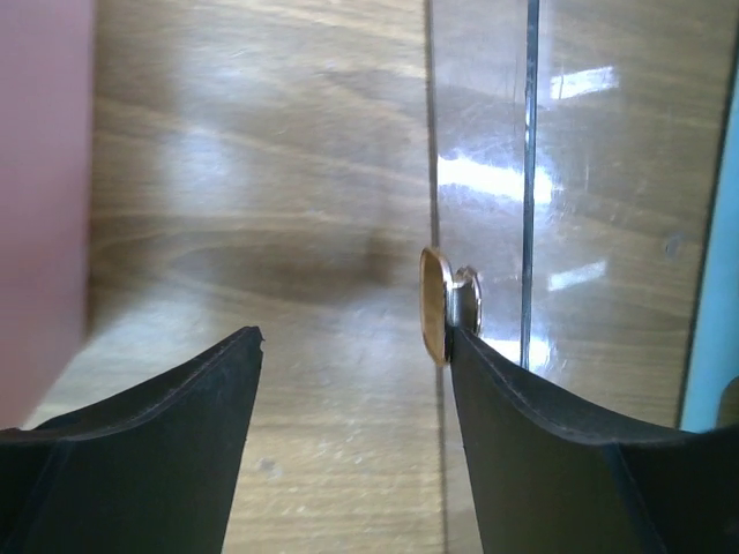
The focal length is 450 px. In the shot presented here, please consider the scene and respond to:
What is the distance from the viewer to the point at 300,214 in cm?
17.2

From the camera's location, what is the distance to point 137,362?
17.5cm

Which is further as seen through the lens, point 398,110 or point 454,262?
point 454,262

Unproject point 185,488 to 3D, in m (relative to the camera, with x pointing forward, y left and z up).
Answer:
(0.090, 0.038, -0.042)

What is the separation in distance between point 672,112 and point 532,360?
0.124 metres

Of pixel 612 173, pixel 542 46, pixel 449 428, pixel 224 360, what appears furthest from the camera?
pixel 449 428

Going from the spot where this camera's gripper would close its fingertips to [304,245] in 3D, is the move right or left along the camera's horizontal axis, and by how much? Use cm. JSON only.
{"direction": "left", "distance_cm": 2.0}

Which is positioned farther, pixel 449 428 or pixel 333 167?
pixel 449 428

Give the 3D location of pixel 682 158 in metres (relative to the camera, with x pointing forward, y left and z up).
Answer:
(0.199, -0.138, 0.055)

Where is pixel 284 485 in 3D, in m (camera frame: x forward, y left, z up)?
(0.204, 0.040, -0.092)

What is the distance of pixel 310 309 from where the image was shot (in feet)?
0.603

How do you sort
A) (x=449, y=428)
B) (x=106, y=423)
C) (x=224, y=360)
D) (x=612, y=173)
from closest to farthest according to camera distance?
(x=106, y=423) < (x=224, y=360) < (x=612, y=173) < (x=449, y=428)

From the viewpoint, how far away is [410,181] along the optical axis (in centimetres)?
17.7

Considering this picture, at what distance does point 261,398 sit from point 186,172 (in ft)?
0.312

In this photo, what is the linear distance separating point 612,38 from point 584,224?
7.4 centimetres

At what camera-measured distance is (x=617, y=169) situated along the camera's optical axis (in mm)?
194

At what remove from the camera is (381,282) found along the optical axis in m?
0.186

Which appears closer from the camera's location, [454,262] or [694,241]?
[454,262]

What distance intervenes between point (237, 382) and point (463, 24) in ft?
0.483

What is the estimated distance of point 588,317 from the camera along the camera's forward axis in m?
0.213

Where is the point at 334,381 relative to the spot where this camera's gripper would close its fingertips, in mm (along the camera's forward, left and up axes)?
(46, 10, -24)

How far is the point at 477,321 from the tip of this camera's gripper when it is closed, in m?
0.041

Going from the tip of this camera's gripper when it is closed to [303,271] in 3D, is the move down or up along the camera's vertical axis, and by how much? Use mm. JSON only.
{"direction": "up", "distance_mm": 23}

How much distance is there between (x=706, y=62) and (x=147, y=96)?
0.222 m

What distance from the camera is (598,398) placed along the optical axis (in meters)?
0.228

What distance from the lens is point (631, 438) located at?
0.200 ft

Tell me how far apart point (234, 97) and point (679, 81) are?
0.595 ft
